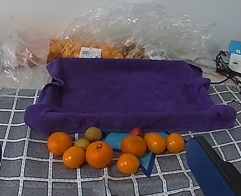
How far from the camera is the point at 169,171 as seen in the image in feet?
1.086

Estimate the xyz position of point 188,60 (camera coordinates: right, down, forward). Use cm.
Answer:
(20.4, -10.7, 62.9)

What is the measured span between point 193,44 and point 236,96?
21.8 cm

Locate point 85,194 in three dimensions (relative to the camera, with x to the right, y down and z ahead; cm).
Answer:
(-4.6, 13.7, 28.8)

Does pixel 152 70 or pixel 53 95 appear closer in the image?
pixel 53 95

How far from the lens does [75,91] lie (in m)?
0.469

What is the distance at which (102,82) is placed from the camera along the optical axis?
1.667 feet

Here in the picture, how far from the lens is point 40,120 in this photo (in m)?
0.345

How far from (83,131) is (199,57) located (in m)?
0.436

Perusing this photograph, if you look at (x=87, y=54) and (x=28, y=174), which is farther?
(x=87, y=54)

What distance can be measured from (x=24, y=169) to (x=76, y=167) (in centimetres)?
8.0

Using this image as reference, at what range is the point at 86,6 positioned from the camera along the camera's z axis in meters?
0.601

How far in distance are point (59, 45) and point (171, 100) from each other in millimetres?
336

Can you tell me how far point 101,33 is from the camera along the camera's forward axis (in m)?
0.600

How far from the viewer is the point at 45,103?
0.369m

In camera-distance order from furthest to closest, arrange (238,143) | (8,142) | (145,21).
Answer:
(145,21) > (238,143) > (8,142)

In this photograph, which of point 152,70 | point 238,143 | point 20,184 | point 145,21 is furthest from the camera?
point 145,21

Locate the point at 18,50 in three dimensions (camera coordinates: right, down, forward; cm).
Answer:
(-24.4, -11.0, 48.0)

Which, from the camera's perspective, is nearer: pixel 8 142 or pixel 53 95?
pixel 8 142

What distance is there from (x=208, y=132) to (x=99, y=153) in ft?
0.729

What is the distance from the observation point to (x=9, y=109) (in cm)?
39.9

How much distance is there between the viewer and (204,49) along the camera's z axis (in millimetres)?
636

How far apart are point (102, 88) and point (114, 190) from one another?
24.5 cm
